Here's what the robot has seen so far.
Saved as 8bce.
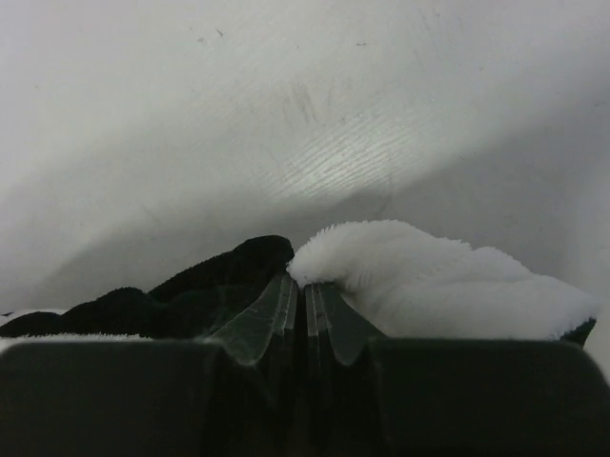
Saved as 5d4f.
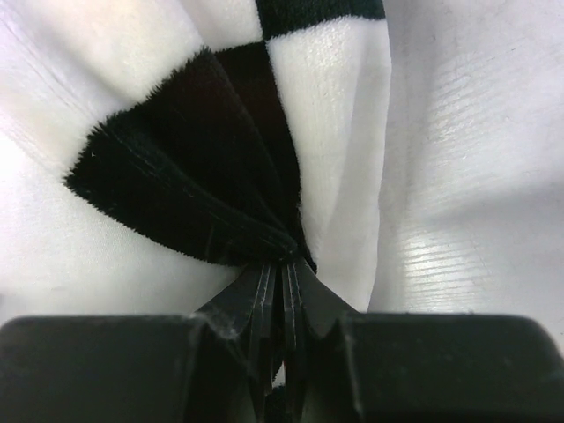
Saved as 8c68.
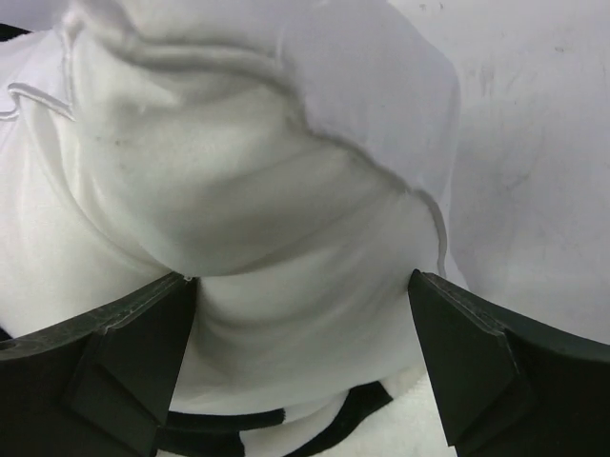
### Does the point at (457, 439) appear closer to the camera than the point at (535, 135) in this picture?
Yes

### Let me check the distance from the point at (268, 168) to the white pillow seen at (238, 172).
My estimate is 0.008 m.

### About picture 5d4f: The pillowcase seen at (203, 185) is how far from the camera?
Close to 0.127 m.

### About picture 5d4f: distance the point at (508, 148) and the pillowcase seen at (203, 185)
About 0.143 m apart.

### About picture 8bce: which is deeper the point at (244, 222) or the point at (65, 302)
The point at (65, 302) lies farther out.

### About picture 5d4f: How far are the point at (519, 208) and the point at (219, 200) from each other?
Somewhere around 0.143 m.

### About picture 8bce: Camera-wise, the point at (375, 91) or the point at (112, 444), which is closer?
The point at (112, 444) sits closer.

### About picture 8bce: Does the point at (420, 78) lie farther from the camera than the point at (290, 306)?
Yes

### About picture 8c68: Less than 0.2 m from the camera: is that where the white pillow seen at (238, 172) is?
Yes

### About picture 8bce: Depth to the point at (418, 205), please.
It's roughly 0.246 m from the lens.

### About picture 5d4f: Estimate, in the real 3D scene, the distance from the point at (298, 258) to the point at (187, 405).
Close to 0.095 m.

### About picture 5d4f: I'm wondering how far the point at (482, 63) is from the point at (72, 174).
Around 0.181 m, point to point.

